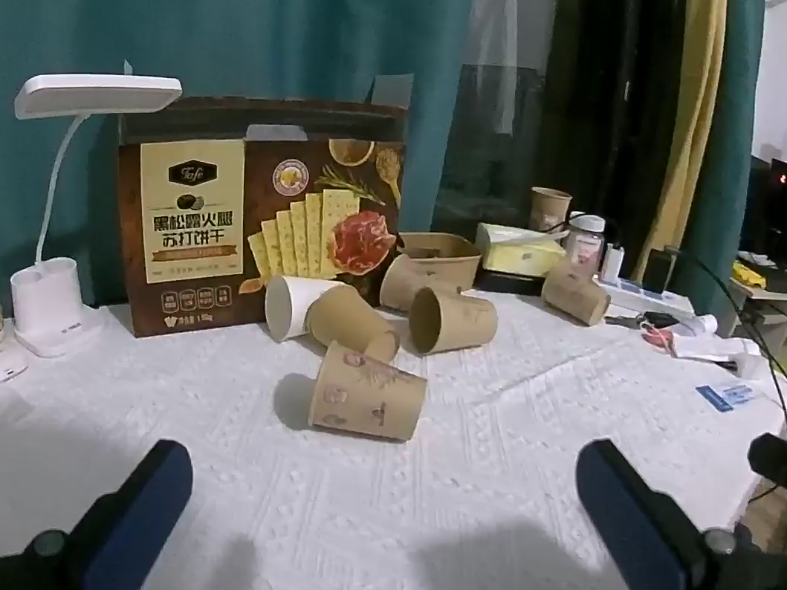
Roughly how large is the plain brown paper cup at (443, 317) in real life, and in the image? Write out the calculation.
True size ≈ 9.8 cm
Edge pixels: (409, 323), (495, 309)
Size in pixels = sqrt((495 - 409)^2 + (323 - 309)^2) = 87 px
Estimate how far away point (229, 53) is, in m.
0.476
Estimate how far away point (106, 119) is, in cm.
43.8
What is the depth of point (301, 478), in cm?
32.1
